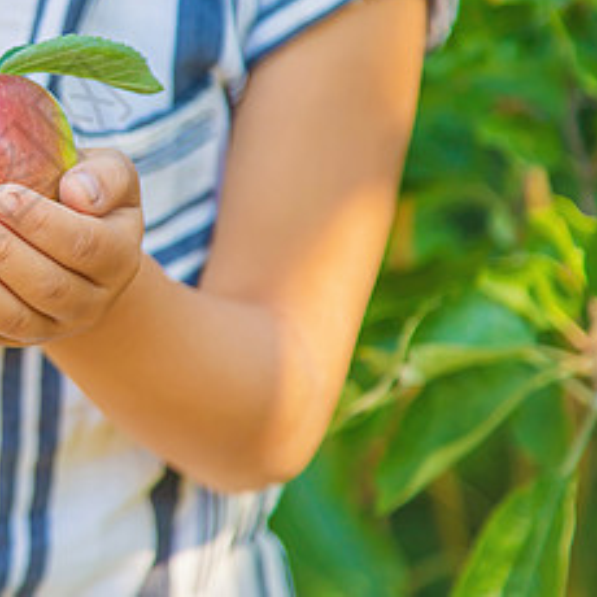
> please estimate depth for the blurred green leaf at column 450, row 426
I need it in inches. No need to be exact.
Around 35 in
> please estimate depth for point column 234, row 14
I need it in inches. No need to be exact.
Around 30 in
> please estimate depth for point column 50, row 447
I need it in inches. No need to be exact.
Around 30 in
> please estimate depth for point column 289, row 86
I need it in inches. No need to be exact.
Around 30 in
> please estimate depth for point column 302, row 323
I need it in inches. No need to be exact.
Around 30 in
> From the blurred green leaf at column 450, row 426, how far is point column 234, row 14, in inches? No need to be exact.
Around 9 in
